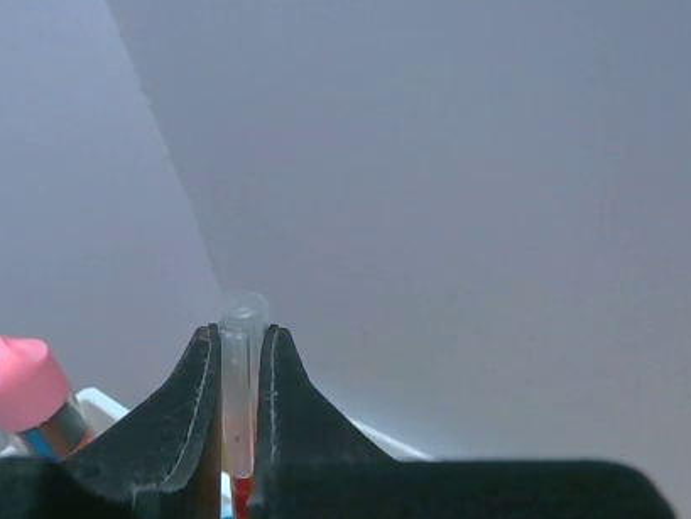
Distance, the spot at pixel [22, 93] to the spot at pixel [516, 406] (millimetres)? About 489 millimetres, straight-line.
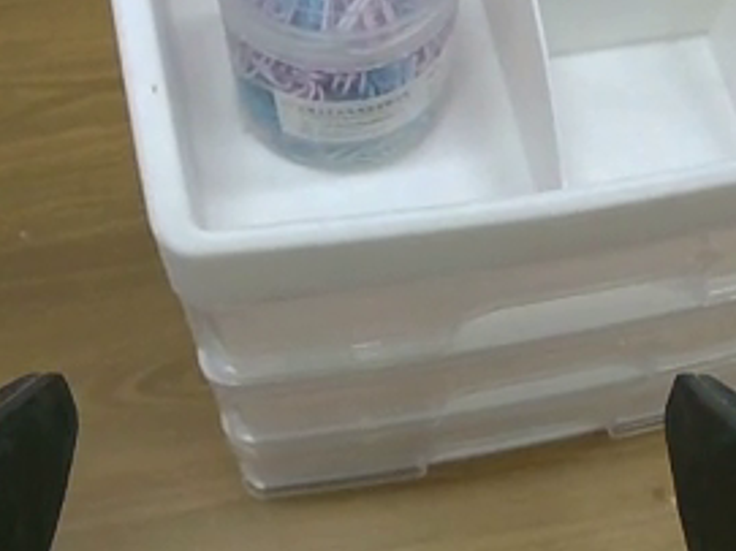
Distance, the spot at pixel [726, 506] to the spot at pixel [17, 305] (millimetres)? About 418 millimetres, straight-line.
